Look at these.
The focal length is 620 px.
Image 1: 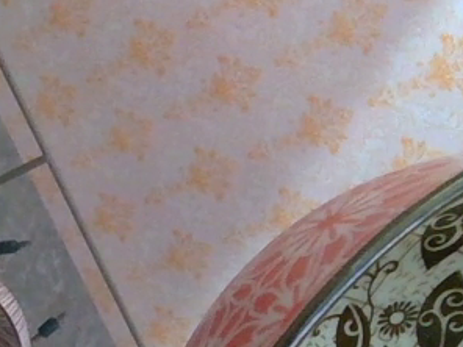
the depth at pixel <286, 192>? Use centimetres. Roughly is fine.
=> Approximately 62 centimetres.
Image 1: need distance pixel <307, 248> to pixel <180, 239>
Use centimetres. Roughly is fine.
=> Approximately 59 centimetres.
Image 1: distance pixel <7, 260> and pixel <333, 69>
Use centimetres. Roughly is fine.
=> Approximately 35 centimetres.
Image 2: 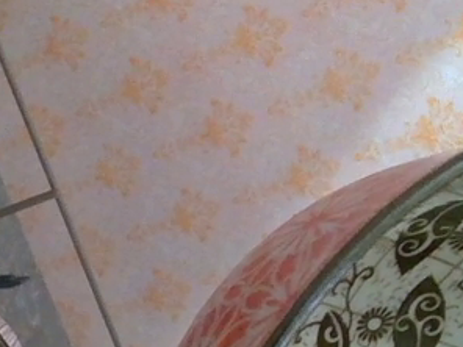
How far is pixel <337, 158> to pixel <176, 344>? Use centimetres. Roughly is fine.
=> Approximately 26 centimetres.
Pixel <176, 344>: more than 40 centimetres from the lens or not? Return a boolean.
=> True
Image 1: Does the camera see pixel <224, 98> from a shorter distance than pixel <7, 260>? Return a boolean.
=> False
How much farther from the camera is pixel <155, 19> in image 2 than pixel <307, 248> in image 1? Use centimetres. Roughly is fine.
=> 54 centimetres.
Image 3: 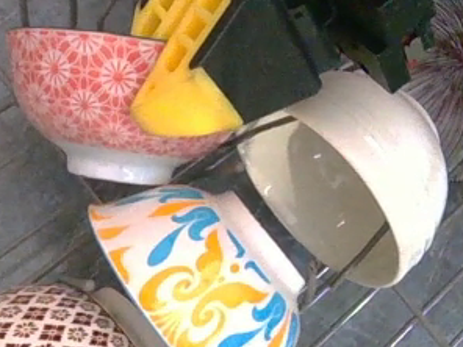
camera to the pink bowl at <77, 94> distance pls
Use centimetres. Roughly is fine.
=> Approximately 24 centimetres.
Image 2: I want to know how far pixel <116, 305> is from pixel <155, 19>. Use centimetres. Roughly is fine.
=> Approximately 31 centimetres.
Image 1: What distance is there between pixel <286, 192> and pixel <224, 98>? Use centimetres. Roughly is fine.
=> Approximately 11 centimetres.
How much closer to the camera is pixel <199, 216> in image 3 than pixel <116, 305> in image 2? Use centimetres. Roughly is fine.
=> 42 centimetres.
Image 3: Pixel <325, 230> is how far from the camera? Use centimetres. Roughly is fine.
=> Approximately 34 centimetres.
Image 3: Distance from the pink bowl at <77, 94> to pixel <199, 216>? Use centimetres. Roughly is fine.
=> Approximately 7 centimetres.
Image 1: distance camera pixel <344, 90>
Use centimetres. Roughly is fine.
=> Approximately 59 centimetres.
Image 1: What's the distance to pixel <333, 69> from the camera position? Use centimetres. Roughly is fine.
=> Approximately 59 centimetres.
